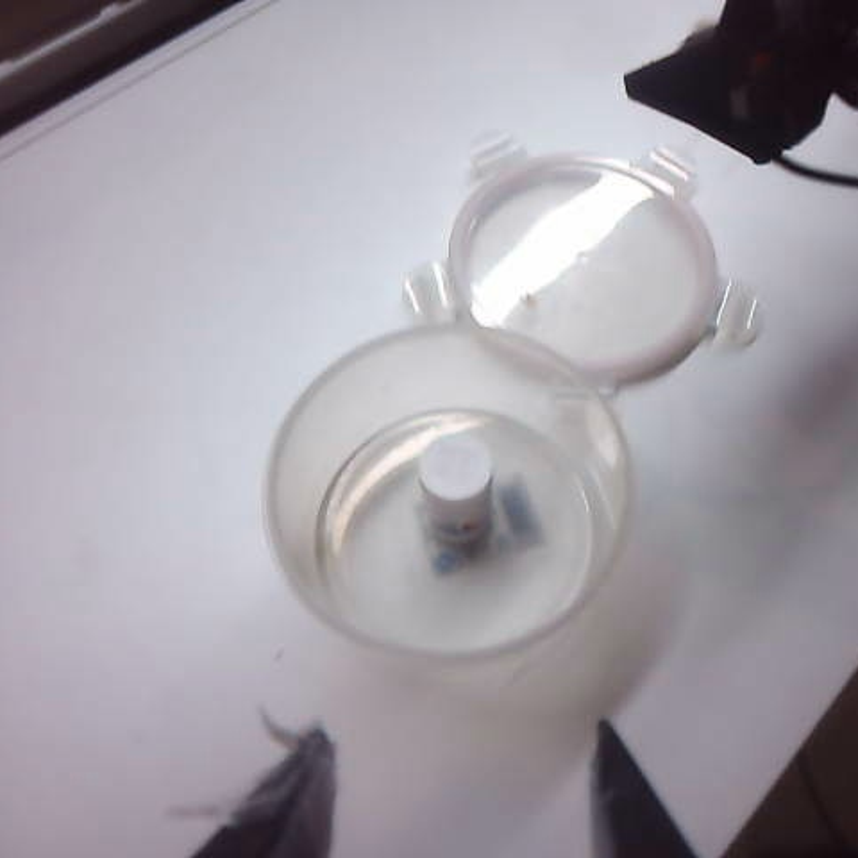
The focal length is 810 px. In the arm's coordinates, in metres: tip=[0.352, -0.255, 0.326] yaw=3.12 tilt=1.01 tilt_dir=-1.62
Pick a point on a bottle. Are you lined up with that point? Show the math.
Bottle: at (458, 492)
Spot straight below the gripper: (482, 846)
Gap right in the picture ≈ -0.017 m
Gap up in the picture ≈ 0.131 m
Picture right, in the arm's axes = (cos(yaw), sin(yaw)) = (cos(3.12), sin(3.12)) = (-1.000, 0.022)
Picture up, in the arm's axes = (-sin(yaw), cos(yaw)) = (-0.022, -1.000)
Move = gap right × picture right + gap up × picture up = -0.017 × (-1.000, 0.022) + 0.131 × (-0.022, -1.000) = (0.014, -0.131) m
New position = tip + move = (0.352, -0.255) + (0.014, -0.131) = (0.366, -0.386) m
Distance to move = √(0.014² + (-0.131)²) = 0.132 m
Lined up (within 0.02 m)? 0.132 ≥ 0.02, so no
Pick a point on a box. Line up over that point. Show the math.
Box: at (313, 538)
Spot straight below the gripper: (482, 846)
Gap right in the picture ≈ -0.091 m
Gap up in the picture ≈ 0.132 m
Picture right, in the arm's axes = (cos(yaw), sin(yaw)) = (cos(3.12), sin(3.12)) = (-1.000, 0.022)
Picture up, in the arm's axes = (-sin(yaw), cos(yaw)) = (-0.022, -1.000)
Move = gap right × picture right + gap up × picture up = -0.091 × (-1.000, 0.022) + 0.132 × (-0.022, -1.000) = (0.088, -0.134) m
New position = tip + move = (0.352, -0.255) + (0.088, -0.134) = (0.440, -0.389) m
Distance to move = √(0.088² + (-0.134)²) = 0.160 m
Lined up before moving (within 0.02 m)? 0.160 ≥ 0.02, so no
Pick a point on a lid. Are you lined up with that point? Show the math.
Lid: at (580, 270)
Spot straight below the gripper: (482, 846)
Gap right in the picture ≈ 0.040 m
Gap up in the picture ≈ 0.302 m
Picture right, in the arm's axes = (cos(yaw), sin(yaw)) = (cos(3.12), sin(3.12)) = (-1.000, 0.022)
Picture up, in the arm's axes = (-sin(yaw), cos(yaw)) = (-0.022, -1.000)
Move = gap right × picture right + gap up × picture up = 0.040 × (-1.000, 0.022) + 0.302 × (-0.022, -1.000) = (-0.047, -0.301) m
New position = tip + move = (0.352, -0.255) + (-0.047, -0.301) = (0.305, -0.556) m
Distance to move = √((-0.047)² + (-0.301)²) = 0.305 m
Lined up (within 0.02 m)? 0.305 ≥ 0.02, so no
